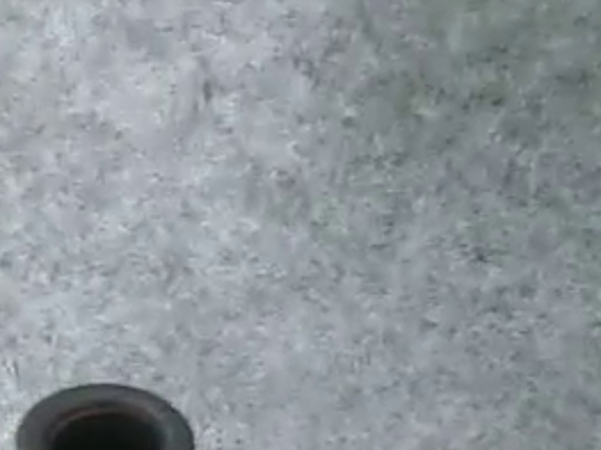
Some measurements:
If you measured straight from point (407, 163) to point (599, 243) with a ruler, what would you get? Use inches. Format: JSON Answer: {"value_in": 1.9}
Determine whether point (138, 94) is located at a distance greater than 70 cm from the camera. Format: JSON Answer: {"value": false}
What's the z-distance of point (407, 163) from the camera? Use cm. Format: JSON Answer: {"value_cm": 26.3}
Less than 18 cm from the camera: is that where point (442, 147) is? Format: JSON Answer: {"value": false}
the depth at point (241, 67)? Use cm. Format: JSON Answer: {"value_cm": 27.4}
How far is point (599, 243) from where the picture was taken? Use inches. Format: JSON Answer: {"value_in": 10.0}
